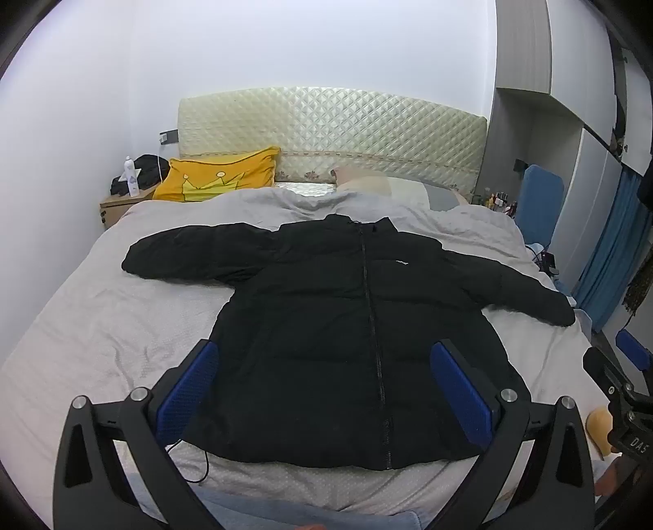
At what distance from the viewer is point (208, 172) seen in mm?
1048

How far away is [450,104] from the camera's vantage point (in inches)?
40.76

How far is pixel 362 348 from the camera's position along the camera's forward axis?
367 mm

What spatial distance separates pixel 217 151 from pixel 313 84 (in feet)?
2.004

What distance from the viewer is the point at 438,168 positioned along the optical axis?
1.169m

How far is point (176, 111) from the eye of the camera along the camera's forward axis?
1.064 metres

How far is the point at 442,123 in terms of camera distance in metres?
1.030

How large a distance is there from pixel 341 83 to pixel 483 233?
974 millimetres

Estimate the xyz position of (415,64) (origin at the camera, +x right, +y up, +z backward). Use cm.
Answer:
(48.1, 107.4, -91.7)

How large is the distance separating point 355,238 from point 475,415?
1.975ft

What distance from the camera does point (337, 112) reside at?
105.6cm

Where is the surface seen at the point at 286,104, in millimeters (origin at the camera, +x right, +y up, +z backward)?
(-182, 807, -1026)

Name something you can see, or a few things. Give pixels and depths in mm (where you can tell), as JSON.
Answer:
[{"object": "grey cover", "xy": [82, 326]}, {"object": "quilted cream headboard", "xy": [327, 135], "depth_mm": 1118}, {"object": "black puffer jacket", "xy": [347, 310], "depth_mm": 450}, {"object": "nightstand", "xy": [118, 204], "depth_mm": 980}, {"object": "yellow pillow", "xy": [216, 175], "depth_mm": 1039}]

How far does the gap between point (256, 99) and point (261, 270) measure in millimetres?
985

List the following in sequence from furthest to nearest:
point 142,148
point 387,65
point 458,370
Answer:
1. point 142,148
2. point 387,65
3. point 458,370

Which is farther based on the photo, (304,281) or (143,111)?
(143,111)

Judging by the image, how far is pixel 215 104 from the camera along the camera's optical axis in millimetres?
1001

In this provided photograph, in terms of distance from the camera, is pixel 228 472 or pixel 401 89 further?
pixel 401 89
